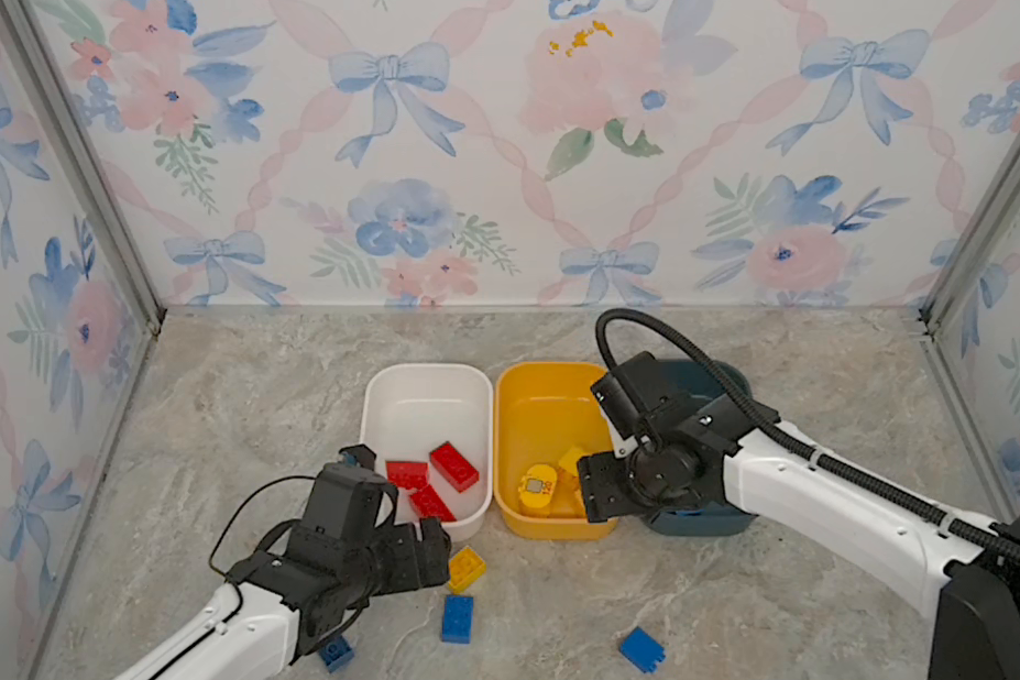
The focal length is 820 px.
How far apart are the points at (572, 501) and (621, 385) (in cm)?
31.6
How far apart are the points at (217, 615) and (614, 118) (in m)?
0.760
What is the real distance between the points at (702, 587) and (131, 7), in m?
0.922
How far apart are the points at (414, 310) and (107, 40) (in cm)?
52.6
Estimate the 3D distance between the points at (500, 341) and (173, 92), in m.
0.531
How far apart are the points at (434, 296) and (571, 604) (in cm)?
53.1
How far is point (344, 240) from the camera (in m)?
1.171
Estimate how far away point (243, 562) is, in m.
0.642
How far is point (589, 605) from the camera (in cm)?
94.1
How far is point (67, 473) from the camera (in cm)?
104.7
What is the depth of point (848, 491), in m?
0.556
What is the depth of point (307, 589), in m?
0.624
